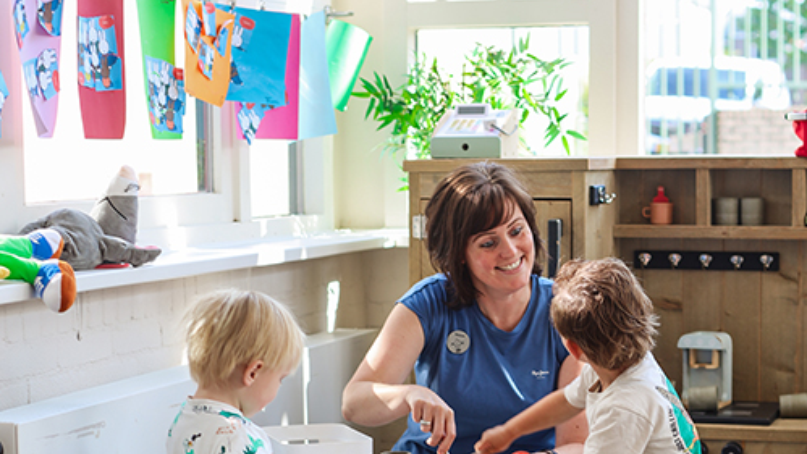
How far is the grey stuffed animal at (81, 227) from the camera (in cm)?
292.8
